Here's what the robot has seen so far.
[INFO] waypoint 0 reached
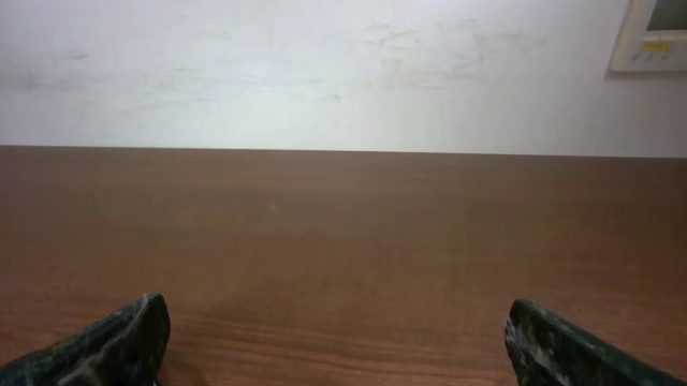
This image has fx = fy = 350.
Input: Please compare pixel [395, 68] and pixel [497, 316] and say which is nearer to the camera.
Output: pixel [497, 316]
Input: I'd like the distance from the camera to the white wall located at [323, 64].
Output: 56.5 centimetres
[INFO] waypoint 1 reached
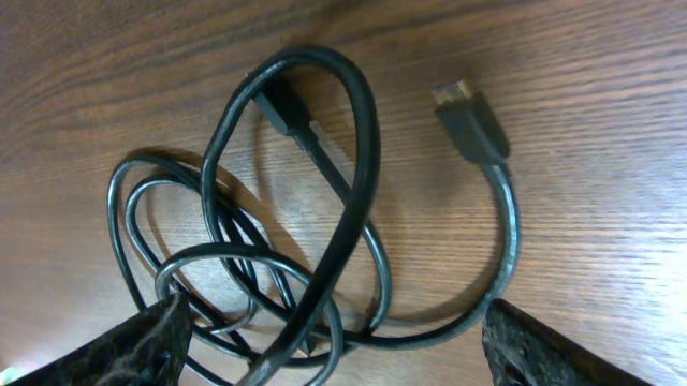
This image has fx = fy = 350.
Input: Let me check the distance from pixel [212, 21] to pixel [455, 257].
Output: 13.2 centimetres
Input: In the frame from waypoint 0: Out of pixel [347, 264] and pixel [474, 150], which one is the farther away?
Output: pixel [474, 150]
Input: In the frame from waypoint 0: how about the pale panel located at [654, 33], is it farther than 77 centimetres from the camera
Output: no
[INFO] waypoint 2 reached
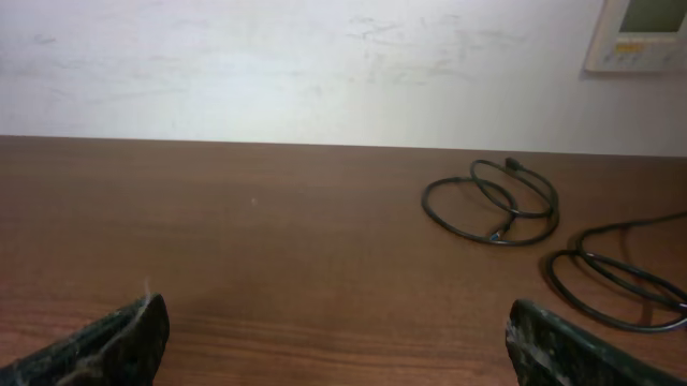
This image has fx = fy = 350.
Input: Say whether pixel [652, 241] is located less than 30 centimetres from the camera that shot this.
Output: no
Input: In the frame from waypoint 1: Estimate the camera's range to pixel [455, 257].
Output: 13.4 centimetres
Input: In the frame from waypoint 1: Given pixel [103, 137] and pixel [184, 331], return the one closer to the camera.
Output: pixel [184, 331]
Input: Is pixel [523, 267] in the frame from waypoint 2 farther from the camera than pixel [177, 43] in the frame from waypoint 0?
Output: no
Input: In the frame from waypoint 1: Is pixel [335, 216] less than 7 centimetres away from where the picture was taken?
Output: no
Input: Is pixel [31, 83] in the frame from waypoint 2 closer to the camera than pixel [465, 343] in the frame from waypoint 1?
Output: no
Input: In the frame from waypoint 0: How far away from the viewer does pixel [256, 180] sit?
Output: 54.4 centimetres
